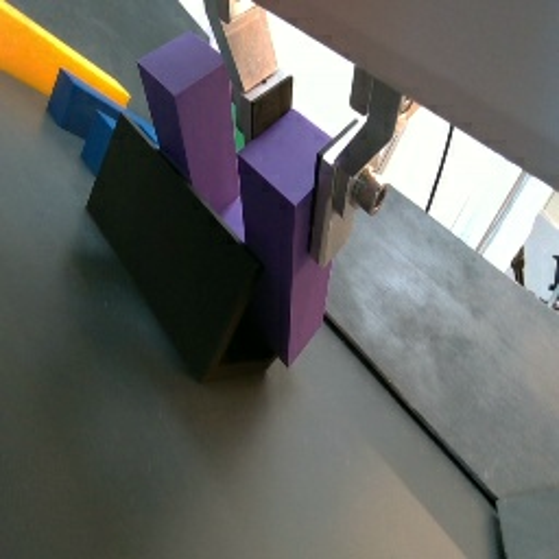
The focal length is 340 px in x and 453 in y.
How far from the camera would you say the spot at (466, 492) is? I need it in cm. Round it.
I'd say 27 cm.
Range to the spot at (363, 252)? I need it in cm. Round it.
I'd estimate 41 cm.
camera to the spot at (243, 540) distance pls
I need it in cm. Round it.
The spot at (243, 540) sits about 11 cm away.
Could you estimate how much farther the spot at (99, 134) is from the camera than the spot at (304, 400)? I need it in cm. Round it.
Just about 5 cm.
What's the depth to the spot at (383, 490)? I need it in cm. Round it.
The depth is 19 cm.
Quick check: how far is the spot at (383, 490) from the spot at (422, 164)? I need it in cm. Round it.
Somewhere around 46 cm.
